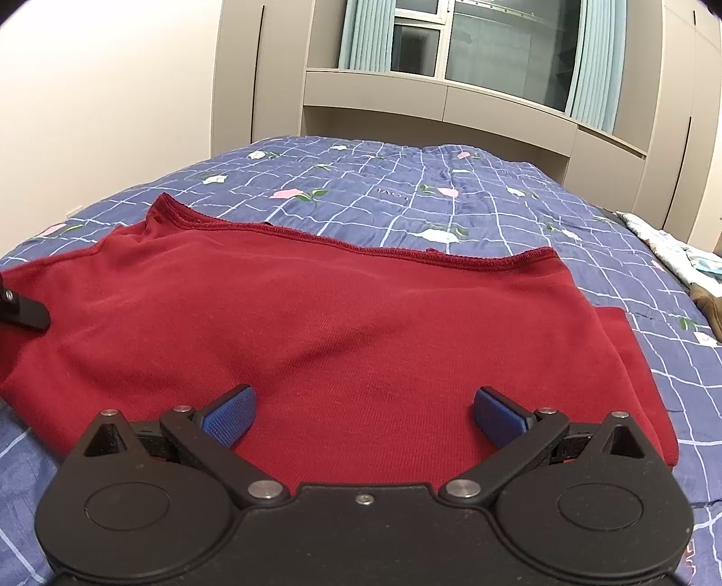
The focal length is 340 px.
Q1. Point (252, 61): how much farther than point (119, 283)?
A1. 112.1 cm

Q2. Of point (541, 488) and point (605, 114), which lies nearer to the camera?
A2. Point (541, 488)

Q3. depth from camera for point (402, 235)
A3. 35.8 cm

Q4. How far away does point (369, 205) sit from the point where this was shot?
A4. 43.8 cm

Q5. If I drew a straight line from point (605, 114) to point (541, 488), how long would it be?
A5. 237.2 cm

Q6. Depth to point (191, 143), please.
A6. 142.9 cm

